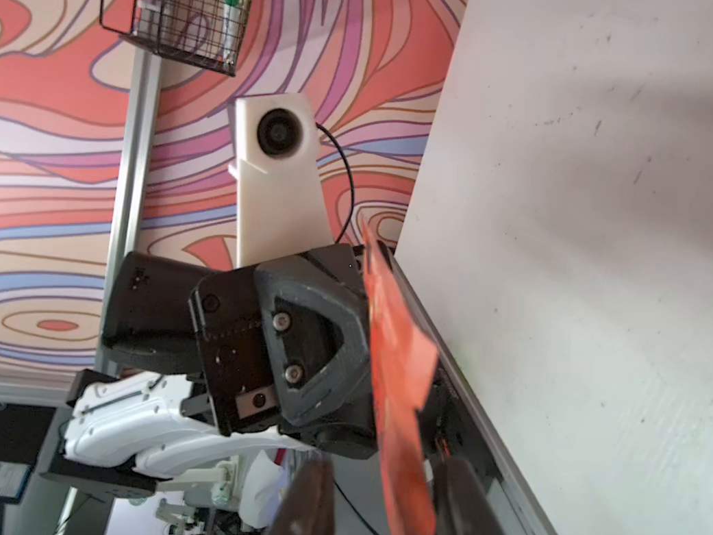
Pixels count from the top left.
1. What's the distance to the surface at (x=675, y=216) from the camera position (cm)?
24.3 cm
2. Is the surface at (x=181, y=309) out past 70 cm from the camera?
nope
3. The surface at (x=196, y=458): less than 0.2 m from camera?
nope
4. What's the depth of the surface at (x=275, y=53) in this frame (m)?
0.611 m
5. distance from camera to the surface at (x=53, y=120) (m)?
0.598 m
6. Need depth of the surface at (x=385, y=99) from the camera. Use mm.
651 mm
